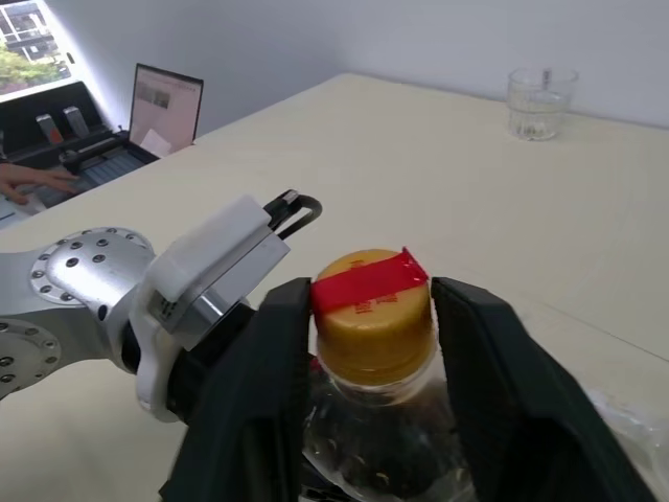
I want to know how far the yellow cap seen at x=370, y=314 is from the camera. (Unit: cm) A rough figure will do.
9 cm
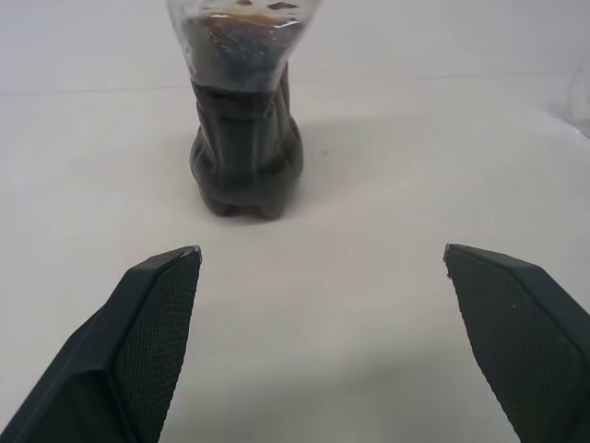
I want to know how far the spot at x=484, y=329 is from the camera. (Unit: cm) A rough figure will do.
8 cm
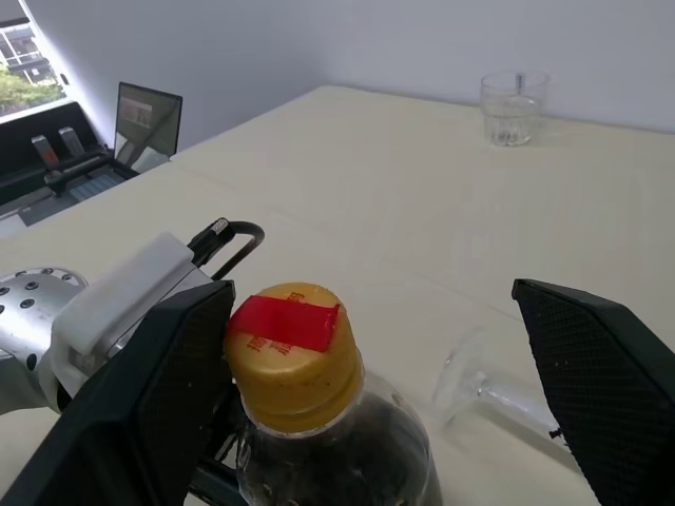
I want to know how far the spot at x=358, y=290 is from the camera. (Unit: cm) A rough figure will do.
38 cm
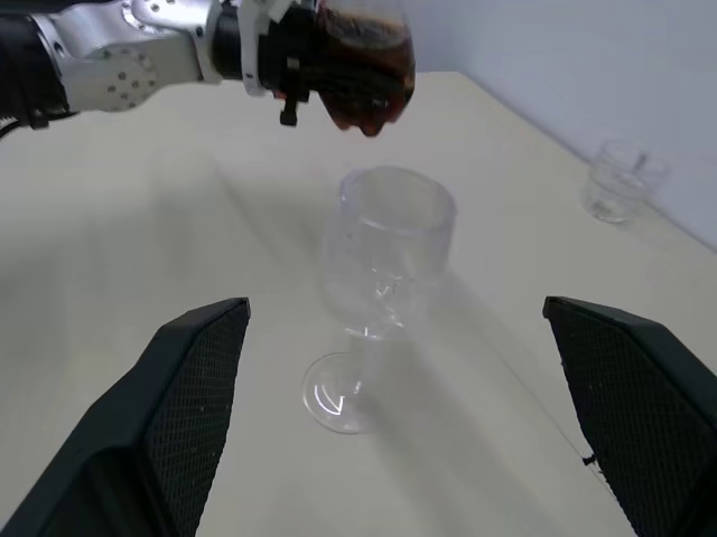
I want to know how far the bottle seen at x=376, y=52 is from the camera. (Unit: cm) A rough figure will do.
30 cm
